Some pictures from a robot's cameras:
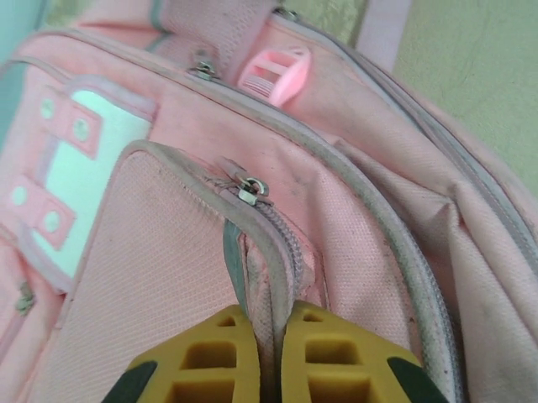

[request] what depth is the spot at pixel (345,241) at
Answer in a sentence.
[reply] Its depth is about 4.4 inches.
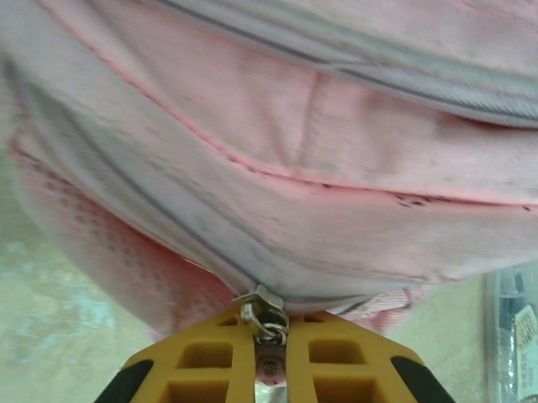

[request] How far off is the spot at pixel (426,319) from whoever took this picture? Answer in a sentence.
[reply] I'd say 8.7 inches.
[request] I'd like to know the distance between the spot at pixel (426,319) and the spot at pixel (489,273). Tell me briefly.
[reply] Close to 2.6 inches.
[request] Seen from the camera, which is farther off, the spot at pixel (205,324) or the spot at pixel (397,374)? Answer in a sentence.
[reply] The spot at pixel (205,324) is the more distant one.
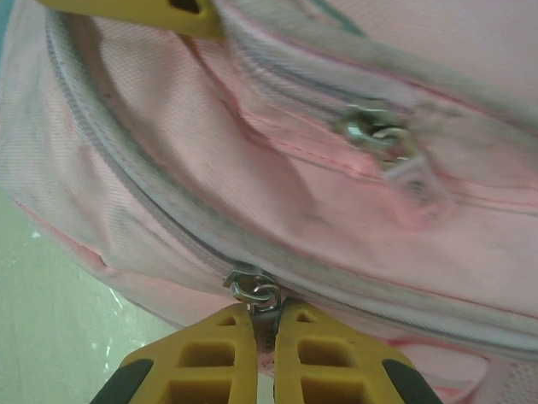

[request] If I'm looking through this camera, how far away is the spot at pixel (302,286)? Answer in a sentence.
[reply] Its depth is about 3.3 inches.
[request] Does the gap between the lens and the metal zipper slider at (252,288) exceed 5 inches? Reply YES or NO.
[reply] NO
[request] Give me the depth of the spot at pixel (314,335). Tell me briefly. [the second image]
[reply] Roughly 2.8 inches from the viewpoint.
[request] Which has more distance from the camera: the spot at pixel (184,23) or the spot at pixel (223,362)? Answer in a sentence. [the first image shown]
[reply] The spot at pixel (184,23) is the more distant one.
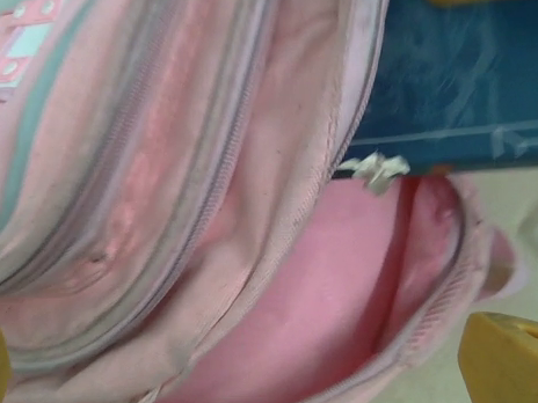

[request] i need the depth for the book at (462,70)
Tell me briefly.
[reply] 5.7 inches, roughly.
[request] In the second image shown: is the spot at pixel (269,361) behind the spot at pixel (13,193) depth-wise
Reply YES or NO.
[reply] NO
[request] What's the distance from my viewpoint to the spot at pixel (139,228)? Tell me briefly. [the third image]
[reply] 3.3 inches, roughly.
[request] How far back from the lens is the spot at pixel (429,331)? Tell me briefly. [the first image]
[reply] About 3.4 inches from the camera.
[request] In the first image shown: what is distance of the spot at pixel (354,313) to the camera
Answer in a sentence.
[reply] I'd estimate 4.1 inches.
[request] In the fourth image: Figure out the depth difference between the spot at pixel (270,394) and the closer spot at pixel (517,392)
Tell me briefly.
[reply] Estimated 6.9 inches.
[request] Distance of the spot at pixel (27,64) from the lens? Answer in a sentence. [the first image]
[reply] The depth is 9.3 inches.
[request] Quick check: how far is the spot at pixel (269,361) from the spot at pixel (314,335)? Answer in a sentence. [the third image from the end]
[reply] I'd say 0.5 inches.
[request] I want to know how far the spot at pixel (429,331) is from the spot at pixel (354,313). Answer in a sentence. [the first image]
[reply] I'd say 0.9 inches.
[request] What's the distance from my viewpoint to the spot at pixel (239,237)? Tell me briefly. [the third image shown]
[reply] Approximately 3.1 inches.
